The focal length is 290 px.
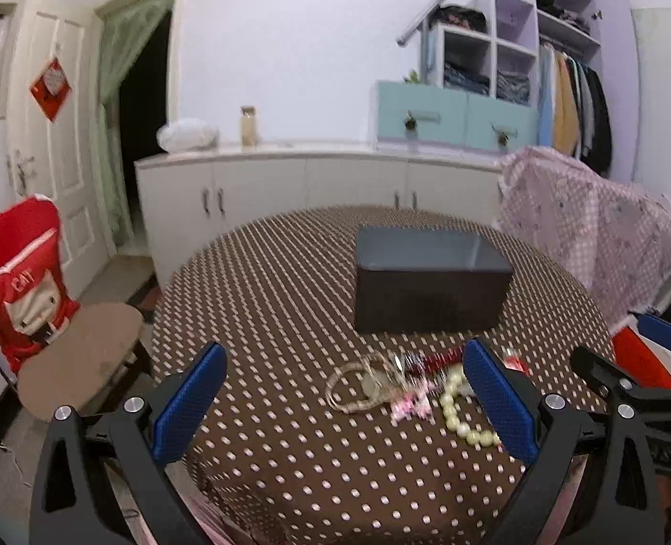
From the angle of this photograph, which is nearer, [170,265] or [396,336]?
[396,336]

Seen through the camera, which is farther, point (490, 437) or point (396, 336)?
point (396, 336)

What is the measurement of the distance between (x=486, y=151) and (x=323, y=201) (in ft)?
2.38

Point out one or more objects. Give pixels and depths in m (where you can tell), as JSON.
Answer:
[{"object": "dark grey open box", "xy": [427, 282], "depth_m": 0.229}, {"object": "brown polka-dot round table", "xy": [273, 308], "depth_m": 0.286}, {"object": "red cover", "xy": [15, 284]}, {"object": "thin gold chain", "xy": [351, 391]}]

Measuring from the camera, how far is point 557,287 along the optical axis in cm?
31.5

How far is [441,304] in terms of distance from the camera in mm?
239

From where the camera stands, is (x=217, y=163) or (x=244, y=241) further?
(x=217, y=163)

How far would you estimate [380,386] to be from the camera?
0.620 feet

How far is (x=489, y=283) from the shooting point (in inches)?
8.98

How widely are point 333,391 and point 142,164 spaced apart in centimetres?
129.0

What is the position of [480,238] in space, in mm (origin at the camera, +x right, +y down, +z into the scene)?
(158, -36, 293)

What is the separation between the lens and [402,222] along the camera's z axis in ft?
1.71

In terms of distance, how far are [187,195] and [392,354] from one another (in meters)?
1.13

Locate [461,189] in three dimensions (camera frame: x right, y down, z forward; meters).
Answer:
(0.488, -0.320, 1.042)

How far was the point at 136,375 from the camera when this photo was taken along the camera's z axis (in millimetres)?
650

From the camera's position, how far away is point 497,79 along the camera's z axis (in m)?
0.94

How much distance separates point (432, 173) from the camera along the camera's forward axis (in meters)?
1.02

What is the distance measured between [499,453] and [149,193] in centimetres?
137.9
